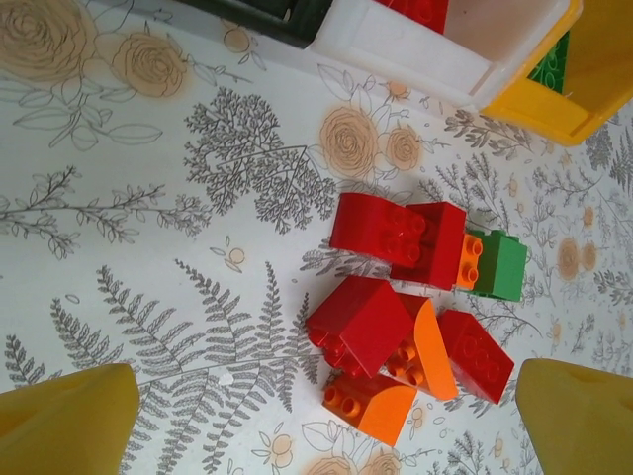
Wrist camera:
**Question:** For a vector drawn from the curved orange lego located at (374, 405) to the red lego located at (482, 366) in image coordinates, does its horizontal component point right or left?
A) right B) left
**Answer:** A

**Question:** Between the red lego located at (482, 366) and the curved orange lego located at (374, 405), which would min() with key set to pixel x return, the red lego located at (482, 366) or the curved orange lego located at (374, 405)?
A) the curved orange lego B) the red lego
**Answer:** A

